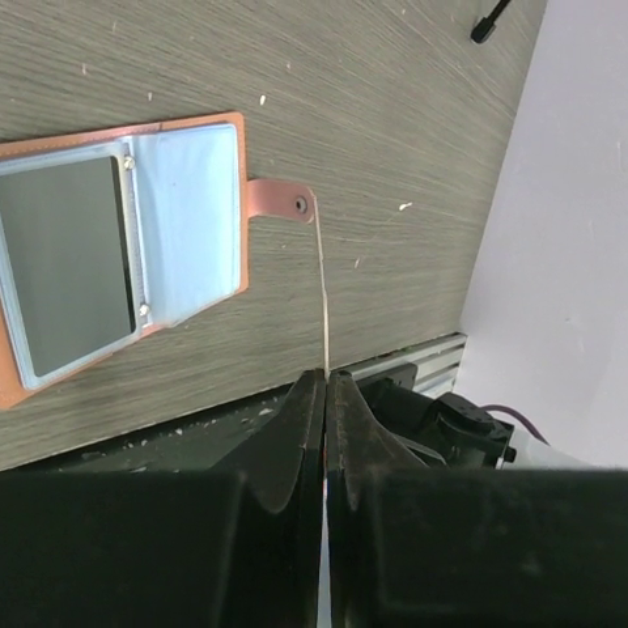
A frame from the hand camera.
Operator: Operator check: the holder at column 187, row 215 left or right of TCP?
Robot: Left
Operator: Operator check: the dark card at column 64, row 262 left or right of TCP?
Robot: Left
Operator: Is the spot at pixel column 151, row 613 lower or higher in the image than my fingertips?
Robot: Lower
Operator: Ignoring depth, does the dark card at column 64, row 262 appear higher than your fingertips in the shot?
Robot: Yes
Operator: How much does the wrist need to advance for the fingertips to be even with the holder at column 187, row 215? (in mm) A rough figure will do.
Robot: Around 139 mm
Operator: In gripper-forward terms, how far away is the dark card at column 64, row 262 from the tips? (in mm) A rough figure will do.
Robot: Around 84 mm
